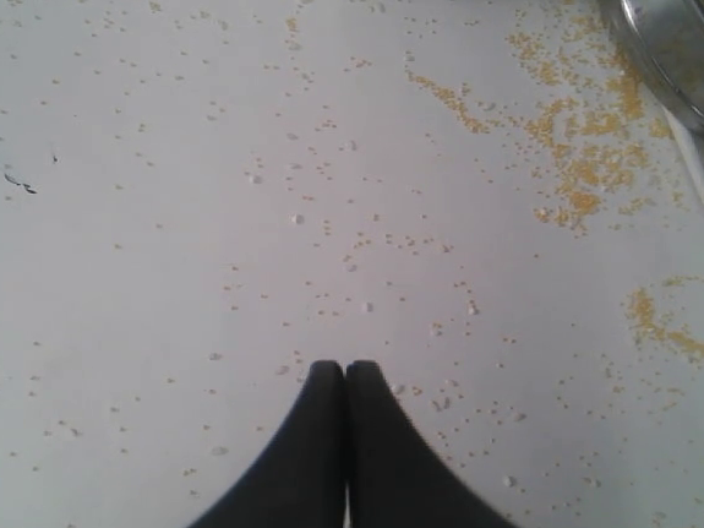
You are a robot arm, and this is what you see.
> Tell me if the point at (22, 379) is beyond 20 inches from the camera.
no
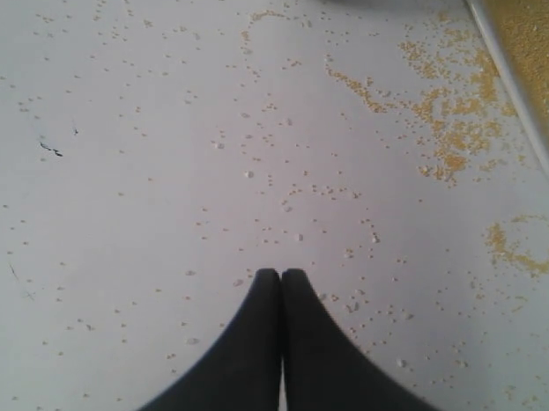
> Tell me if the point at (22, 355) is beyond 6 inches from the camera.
yes
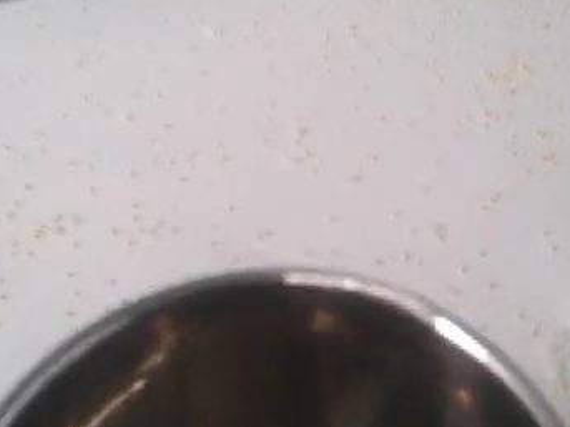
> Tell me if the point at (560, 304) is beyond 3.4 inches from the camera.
yes
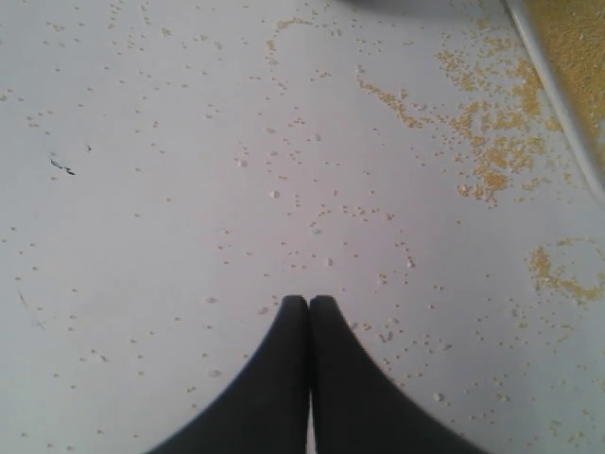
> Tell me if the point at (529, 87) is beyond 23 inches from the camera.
no
